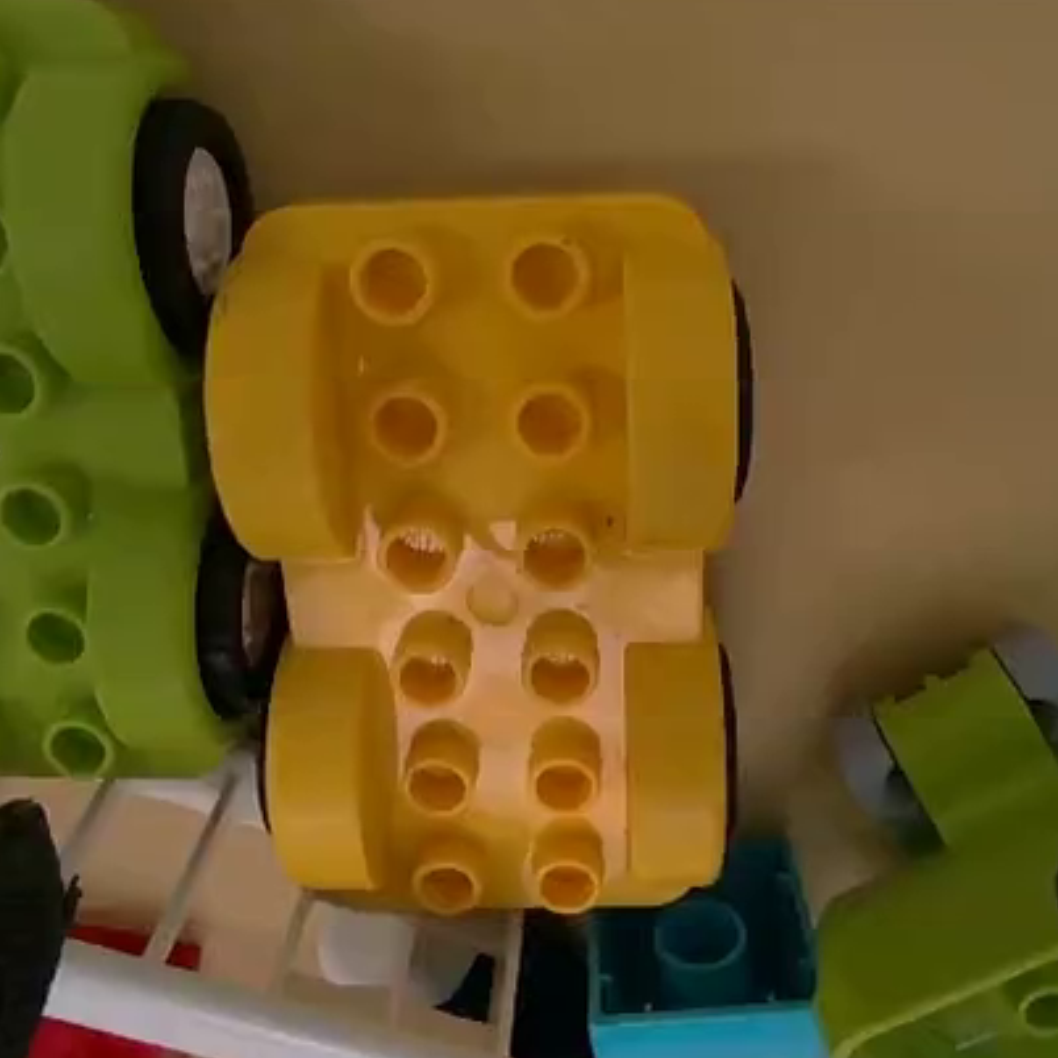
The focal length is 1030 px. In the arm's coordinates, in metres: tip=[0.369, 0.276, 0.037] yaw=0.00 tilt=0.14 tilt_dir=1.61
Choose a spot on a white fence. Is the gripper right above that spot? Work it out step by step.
White fence: at (259, 1014)
Where the gripper would land: (562, 674)
Gap right in the picture ≈ -0.037 m
Gap up in the picture ≈ -0.038 m
Picture right, in the arm's axes = (cos(yaw), sin(yaw)) = (cos(0.00), sin(0.00)) = (1.000, 0.000)
Picture up, in the arm's axes = (-sin(yaw), cos(yaw)) = (0.000, 1.000)
Move = gap right × picture right + gap up × picture up = -0.037 × (1.000, 0.000) + (-0.038) × (0.000, 1.000) = (-0.037, -0.038) m
New position = tip + move = (0.369, 0.276) + (-0.037, -0.038) = (0.332, 0.238) m
Distance to move = √((-0.037)² + (-0.038)²) = 0.053 m
Lined up (within 0.02 m)? 0.053 ≥ 0.02, so no
